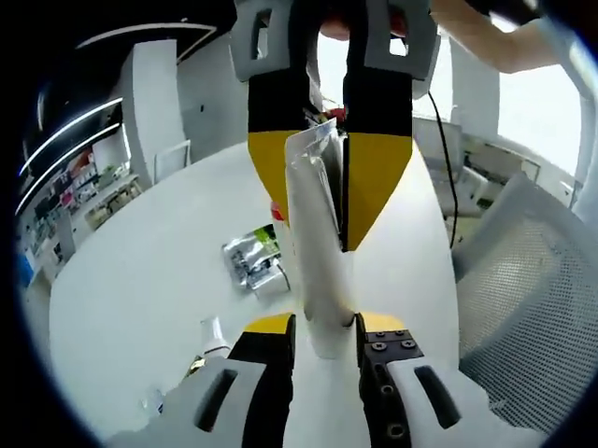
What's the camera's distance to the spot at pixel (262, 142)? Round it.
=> Approximately 0.06 m
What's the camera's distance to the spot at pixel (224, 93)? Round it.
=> Approximately 2.01 m
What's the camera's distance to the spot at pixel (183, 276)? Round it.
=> Approximately 0.25 m
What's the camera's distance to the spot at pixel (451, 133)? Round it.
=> Approximately 1.10 m
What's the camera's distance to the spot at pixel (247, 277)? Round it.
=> Approximately 0.25 m
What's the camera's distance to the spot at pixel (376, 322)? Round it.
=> Approximately 0.09 m
